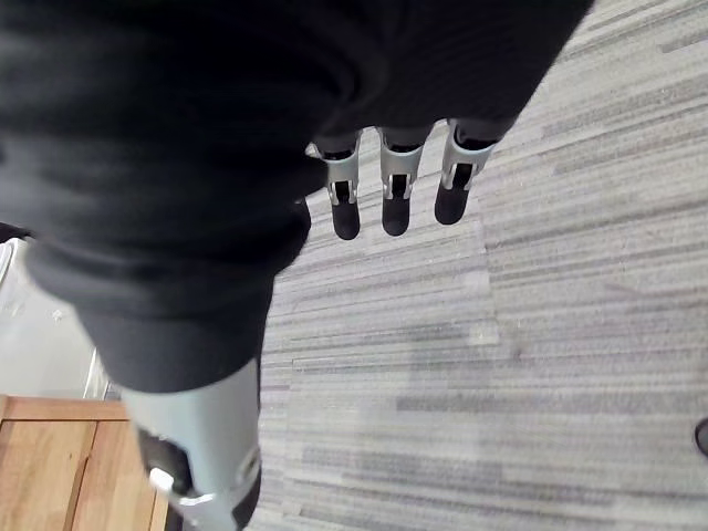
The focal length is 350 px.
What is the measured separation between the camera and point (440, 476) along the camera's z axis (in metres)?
0.480

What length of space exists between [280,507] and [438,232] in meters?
0.542

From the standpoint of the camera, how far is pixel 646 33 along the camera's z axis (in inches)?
20.11

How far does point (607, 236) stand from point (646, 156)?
0.122 metres

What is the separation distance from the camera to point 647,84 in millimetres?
491

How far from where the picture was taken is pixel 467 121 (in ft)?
0.337

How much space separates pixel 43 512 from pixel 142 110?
76.0cm

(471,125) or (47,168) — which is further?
(471,125)

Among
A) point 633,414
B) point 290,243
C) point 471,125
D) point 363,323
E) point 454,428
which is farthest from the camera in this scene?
point 363,323

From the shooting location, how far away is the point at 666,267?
0.419m

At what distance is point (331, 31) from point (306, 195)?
0.026 meters

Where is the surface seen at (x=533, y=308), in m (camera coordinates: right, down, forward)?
(0.269, 0.035, 0.481)

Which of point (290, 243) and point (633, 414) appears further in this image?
point (633, 414)

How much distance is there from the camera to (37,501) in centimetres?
53.3

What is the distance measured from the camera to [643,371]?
1.318 feet

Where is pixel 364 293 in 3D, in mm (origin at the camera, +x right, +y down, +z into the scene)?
(50, 21, 638)

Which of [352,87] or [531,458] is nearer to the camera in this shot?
[352,87]

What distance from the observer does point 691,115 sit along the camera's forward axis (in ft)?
1.476

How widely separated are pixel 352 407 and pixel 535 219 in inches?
16.03

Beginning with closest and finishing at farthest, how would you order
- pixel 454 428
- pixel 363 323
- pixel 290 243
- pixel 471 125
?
pixel 290 243 < pixel 471 125 < pixel 454 428 < pixel 363 323

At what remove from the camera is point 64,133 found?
44 millimetres

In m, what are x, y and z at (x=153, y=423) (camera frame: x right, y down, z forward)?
(-0.036, 0.028, 0.069)

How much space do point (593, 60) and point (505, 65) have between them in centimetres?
66.9
